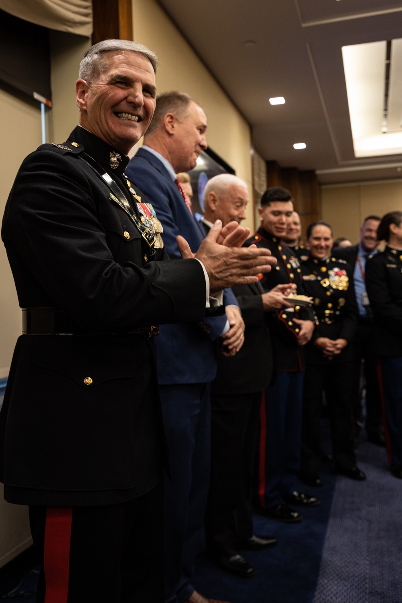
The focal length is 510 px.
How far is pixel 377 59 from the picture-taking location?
516 centimetres

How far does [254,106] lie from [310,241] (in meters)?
2.80

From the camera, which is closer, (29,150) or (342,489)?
(29,150)

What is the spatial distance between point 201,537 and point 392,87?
545 centimetres

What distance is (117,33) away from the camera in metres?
2.51

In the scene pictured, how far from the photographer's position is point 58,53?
2.49 meters

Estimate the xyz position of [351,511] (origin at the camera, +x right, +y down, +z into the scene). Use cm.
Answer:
(76, 106, 258)

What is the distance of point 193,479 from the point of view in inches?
65.4

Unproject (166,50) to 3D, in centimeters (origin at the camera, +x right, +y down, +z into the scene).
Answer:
(-23, -171, 347)

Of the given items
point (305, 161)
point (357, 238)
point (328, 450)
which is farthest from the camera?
point (357, 238)

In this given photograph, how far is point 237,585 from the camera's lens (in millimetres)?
1888

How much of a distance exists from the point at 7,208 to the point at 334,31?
3824mm

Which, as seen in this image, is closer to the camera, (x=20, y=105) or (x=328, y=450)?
(x=20, y=105)

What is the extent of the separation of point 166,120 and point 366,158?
7060mm

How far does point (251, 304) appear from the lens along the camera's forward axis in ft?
6.93

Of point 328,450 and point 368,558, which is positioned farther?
point 328,450

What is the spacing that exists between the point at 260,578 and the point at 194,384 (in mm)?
954

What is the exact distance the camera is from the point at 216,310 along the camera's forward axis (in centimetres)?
135

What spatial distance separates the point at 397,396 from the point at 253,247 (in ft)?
8.20

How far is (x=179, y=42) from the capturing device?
377 centimetres

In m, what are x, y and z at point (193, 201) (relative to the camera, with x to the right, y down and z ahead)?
(-0.06, -0.81, 4.16)

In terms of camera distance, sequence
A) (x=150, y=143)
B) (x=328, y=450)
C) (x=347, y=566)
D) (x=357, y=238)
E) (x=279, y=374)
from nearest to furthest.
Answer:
1. (x=150, y=143)
2. (x=347, y=566)
3. (x=279, y=374)
4. (x=328, y=450)
5. (x=357, y=238)

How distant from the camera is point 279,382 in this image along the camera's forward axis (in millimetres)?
2510
